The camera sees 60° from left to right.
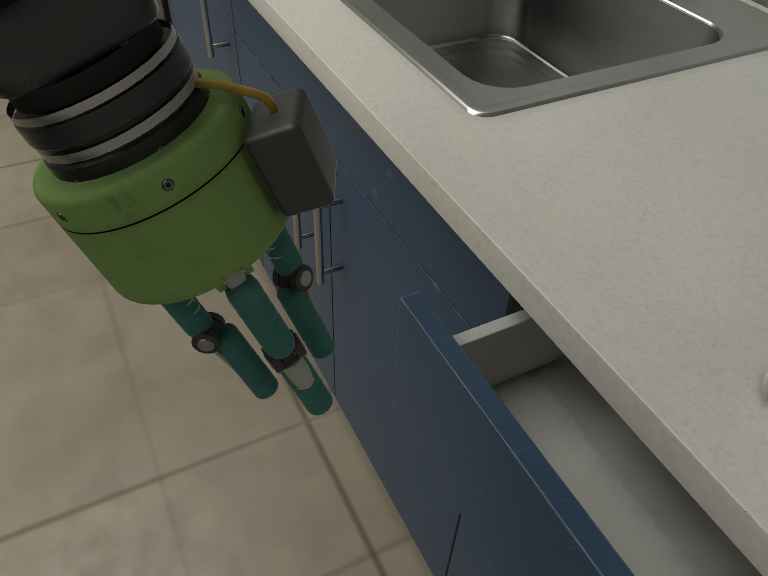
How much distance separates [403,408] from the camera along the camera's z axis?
1.979ft

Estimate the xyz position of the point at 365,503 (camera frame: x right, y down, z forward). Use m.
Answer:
(-0.037, 0.435, 1.347)

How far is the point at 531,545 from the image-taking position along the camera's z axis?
0.447m

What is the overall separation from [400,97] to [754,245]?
1.189 ft

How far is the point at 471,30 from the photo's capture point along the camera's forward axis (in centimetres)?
119.4

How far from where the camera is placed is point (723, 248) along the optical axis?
53.6cm

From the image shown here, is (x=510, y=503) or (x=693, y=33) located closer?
(x=510, y=503)

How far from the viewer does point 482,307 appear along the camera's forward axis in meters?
0.667

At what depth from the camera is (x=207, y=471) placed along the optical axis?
138.6cm

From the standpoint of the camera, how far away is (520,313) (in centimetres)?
56.5

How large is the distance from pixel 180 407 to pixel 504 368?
42.59 inches

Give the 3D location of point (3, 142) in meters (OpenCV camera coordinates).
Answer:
(-1.277, -0.488, 2.240)

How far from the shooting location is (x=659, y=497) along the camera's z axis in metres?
0.533

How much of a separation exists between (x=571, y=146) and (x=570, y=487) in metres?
0.314

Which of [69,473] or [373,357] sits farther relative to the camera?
[69,473]

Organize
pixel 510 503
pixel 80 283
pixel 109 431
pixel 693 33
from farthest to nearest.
1. pixel 80 283
2. pixel 109 431
3. pixel 693 33
4. pixel 510 503

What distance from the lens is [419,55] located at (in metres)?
0.761

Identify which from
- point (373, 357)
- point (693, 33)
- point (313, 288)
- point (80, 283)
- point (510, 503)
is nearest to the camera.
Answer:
point (510, 503)

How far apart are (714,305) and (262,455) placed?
110.9 cm

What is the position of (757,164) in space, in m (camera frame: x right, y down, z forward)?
(0.351, -0.116, 0.627)

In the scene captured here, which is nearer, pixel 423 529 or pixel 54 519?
pixel 423 529

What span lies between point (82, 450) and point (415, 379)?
111.8 cm

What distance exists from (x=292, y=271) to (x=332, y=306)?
84.8cm
